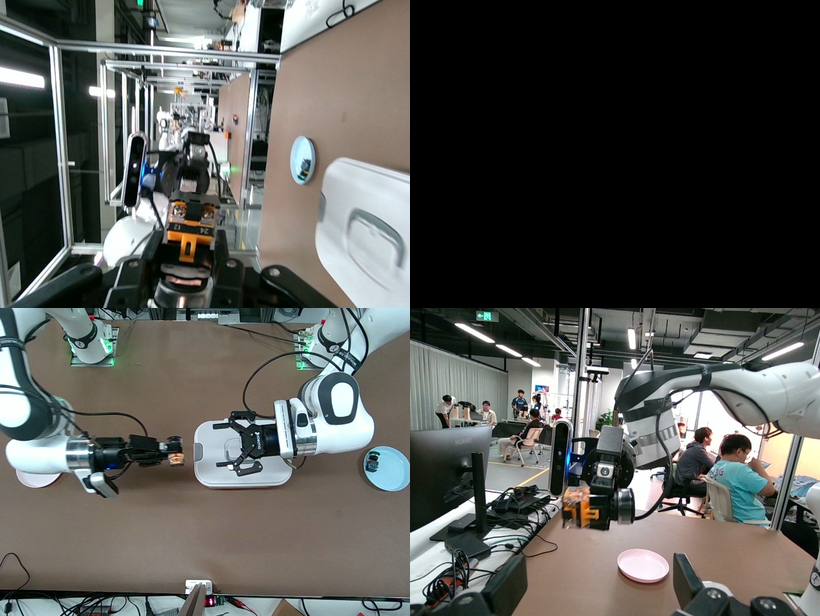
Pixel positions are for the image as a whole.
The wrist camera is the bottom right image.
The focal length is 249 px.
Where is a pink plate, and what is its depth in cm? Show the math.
Location: (643, 564)
Endpoints: (617, 562), (669, 570)
Apparent size = sqrt((669 - 617)^2 + (570 - 562)^2) = 53 px
Real size: about 18.6 cm
Distance from the camera = focal length * real size / apparent size = 249 * 18.6 / 53 = 87.4 cm
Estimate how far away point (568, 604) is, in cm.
69.6
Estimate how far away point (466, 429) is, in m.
0.964
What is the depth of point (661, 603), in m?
0.736
